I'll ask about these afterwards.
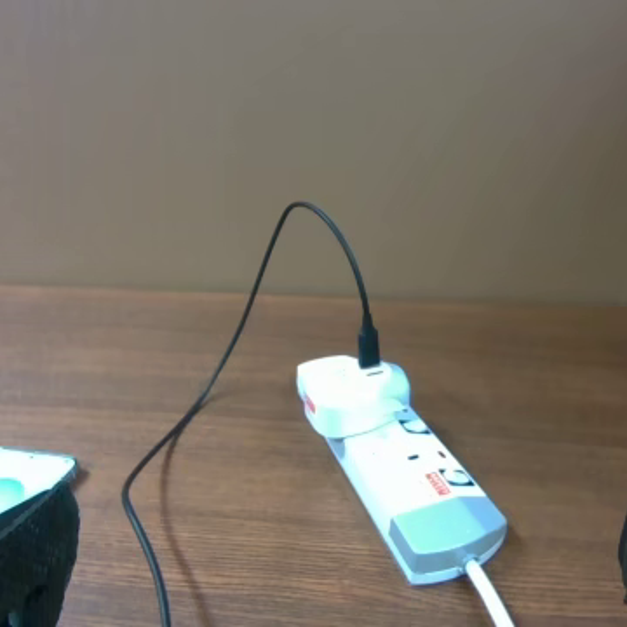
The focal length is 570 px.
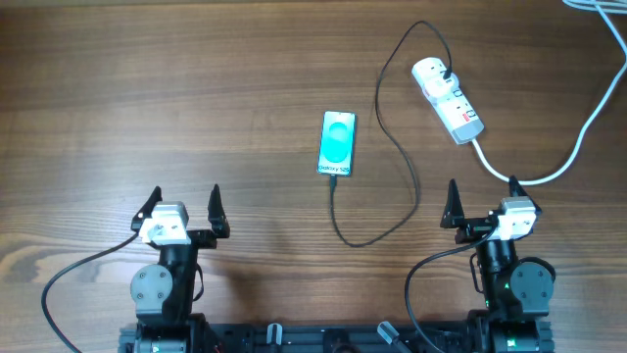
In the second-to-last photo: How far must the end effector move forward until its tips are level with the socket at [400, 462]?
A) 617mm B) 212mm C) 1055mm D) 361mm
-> B
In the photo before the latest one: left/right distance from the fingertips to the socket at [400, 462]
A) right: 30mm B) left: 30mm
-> A
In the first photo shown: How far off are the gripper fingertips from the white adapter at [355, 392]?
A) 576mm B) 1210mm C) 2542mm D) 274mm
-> D
